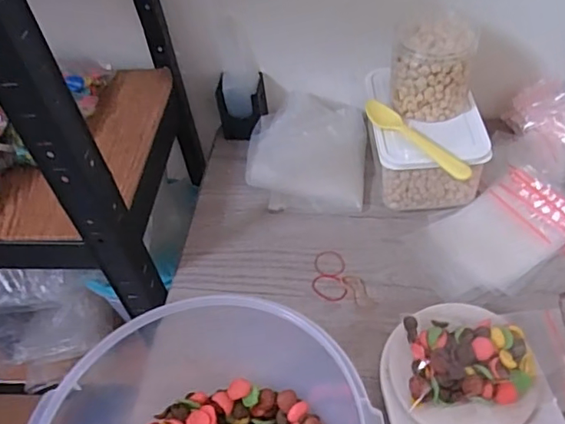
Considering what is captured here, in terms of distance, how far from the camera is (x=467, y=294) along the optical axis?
0.579 m

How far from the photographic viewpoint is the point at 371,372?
535 mm

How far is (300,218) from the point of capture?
68.1cm

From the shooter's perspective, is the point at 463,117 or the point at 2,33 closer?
the point at 2,33

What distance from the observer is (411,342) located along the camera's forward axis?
1.630ft

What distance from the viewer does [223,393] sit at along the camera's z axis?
1.524ft

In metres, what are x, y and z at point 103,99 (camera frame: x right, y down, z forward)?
(-0.239, -0.150, 0.740)

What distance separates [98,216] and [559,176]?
0.551m

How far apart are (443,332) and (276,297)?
0.652ft

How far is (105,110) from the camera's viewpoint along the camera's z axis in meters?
0.726

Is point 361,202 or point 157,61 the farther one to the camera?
point 157,61

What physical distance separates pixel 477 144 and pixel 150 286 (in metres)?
0.416

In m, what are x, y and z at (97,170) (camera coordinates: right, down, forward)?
(-0.174, -0.039, 0.523)

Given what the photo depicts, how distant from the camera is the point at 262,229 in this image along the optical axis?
677 mm

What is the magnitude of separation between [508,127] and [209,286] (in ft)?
1.511

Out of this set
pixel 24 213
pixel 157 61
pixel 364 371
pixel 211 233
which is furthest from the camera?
pixel 157 61

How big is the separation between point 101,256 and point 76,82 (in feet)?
0.850

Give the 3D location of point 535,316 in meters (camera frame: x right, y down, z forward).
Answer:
(0.245, 0.101, 0.511)

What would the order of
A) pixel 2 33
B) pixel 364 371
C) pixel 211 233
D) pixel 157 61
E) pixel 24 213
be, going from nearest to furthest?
pixel 2 33
pixel 364 371
pixel 24 213
pixel 211 233
pixel 157 61

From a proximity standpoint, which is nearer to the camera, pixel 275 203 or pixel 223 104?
pixel 275 203

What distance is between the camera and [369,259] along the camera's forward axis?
24.89 inches

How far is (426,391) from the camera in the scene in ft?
1.533

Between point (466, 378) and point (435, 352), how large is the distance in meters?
0.034
